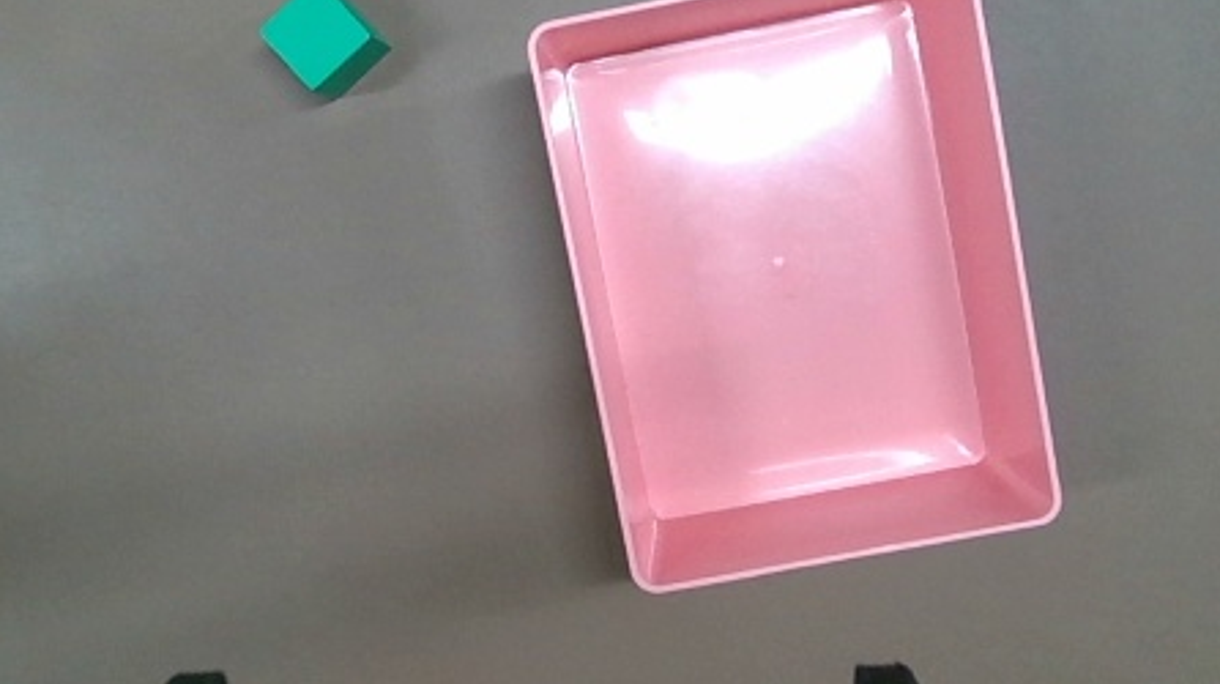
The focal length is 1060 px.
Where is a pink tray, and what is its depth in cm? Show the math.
Location: (780, 171)
Endpoints: (583, 313), (1015, 228)
Apparent span = √((1015 − 583)² + (313 − 228)²) = 440 px
Actual span ≈ 25.3 cm
Depth = focal length × actual span ÷ apparent span = 1060 × 25.3 ÷ 440 = 61.0 cm
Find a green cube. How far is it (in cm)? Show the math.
Location: (318, 34)
Endpoints: (286, 3), (360, 76)
Apparent span = √((360 − 286)² + (76 − 3)²) = 104 px
Actual span ≈ 5.9 cm
Depth = focal length × actual span ÷ apparent span = 1060 × 5.9 ÷ 104 = 60.1 cm
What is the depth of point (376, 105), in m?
0.672
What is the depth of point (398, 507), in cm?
69.7
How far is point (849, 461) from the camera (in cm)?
68.1
